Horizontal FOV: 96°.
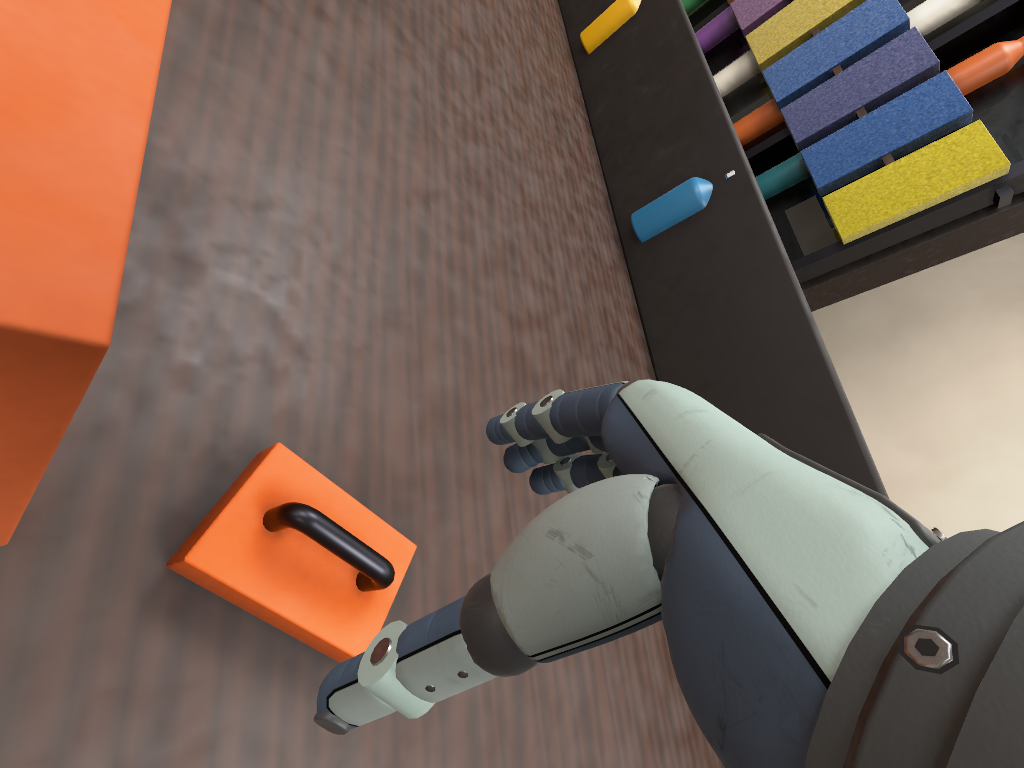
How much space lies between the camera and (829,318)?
2337 millimetres

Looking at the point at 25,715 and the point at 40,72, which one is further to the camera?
the point at 25,715

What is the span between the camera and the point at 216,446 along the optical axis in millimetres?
326

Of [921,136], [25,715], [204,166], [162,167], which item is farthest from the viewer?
[921,136]

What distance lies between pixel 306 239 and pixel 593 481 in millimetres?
396

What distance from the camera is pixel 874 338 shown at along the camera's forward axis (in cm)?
219.9

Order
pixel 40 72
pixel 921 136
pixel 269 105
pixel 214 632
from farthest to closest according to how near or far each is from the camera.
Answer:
1. pixel 921 136
2. pixel 269 105
3. pixel 214 632
4. pixel 40 72

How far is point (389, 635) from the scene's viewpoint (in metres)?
0.103

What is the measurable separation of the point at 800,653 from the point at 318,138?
590 millimetres

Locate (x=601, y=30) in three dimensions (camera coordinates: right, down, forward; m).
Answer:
(0.261, -1.030, 1.348)

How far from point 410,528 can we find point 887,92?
211.2 centimetres

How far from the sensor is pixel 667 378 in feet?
3.351

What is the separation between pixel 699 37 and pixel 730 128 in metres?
1.571

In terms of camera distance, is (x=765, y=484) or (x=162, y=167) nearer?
(x=765, y=484)

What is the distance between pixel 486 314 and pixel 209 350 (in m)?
0.350

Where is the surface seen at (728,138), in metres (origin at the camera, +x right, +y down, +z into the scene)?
(0.488, -0.553, 1.042)

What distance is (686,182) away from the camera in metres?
1.063

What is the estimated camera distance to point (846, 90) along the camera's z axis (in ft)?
5.427

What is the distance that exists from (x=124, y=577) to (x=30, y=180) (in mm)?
239

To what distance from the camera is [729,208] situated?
1007 millimetres

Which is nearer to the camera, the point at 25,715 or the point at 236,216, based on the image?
the point at 25,715

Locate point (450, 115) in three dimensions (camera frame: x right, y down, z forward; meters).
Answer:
(-0.098, -0.428, 0.738)

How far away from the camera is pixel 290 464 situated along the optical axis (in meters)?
0.325
